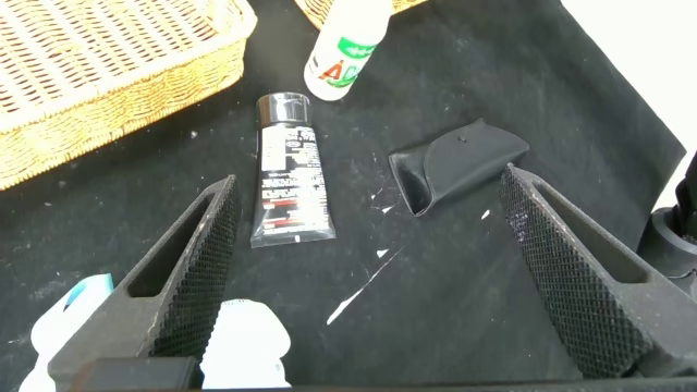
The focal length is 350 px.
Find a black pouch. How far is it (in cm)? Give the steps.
Location: (449, 164)
Endpoints: (446, 133), (473, 187)
Size in pixels = √((473 − 446)² + (187 − 133)²) = 60 px
Real size ≈ 6.7 cm
Distance = focal length × real size ÷ size in pixels = 350 × 6.7 ÷ 60 = 39.1 cm
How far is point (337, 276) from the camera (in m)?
0.311
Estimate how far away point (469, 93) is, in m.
0.464
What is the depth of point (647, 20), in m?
0.597
